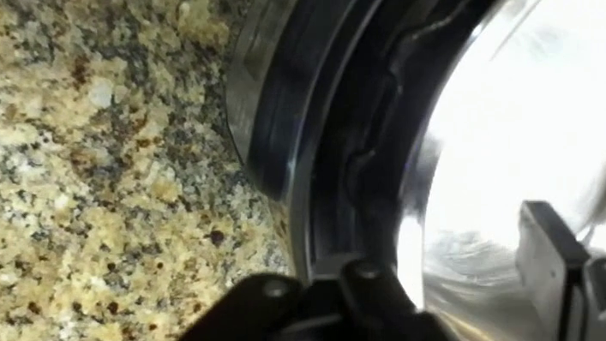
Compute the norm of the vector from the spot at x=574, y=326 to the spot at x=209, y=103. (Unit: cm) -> 26.1
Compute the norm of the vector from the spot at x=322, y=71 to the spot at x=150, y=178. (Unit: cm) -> 21.1
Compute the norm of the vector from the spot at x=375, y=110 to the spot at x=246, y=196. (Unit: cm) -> 21.8
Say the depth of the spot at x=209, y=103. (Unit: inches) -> 14.1
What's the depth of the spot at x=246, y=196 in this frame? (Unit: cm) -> 37.6
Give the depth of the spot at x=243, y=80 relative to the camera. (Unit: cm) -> 24.5
